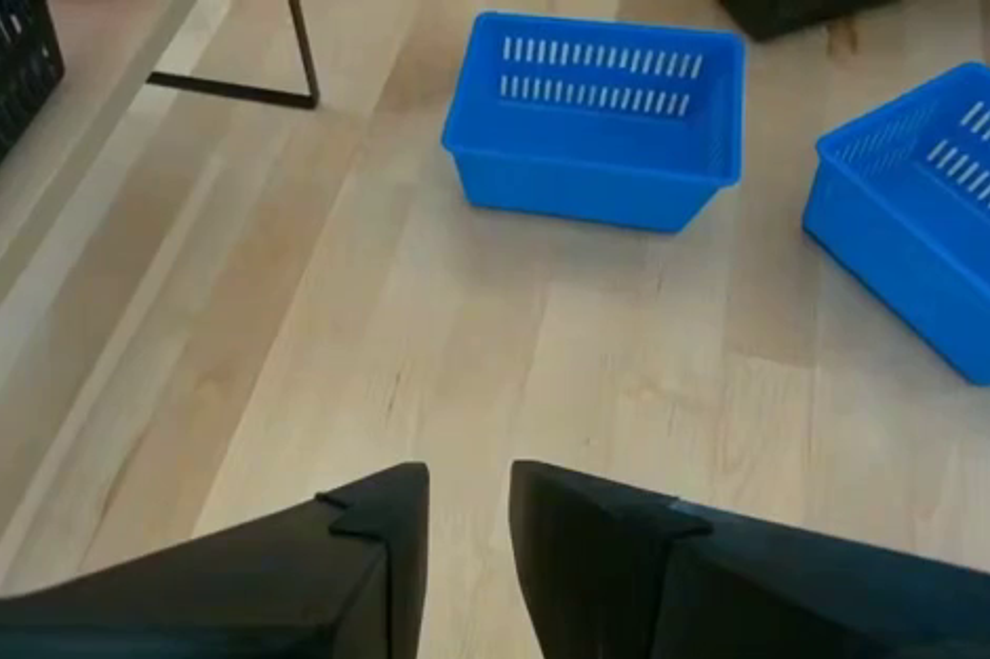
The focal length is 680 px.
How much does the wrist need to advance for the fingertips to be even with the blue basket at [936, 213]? 295mm
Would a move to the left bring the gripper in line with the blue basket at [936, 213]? no
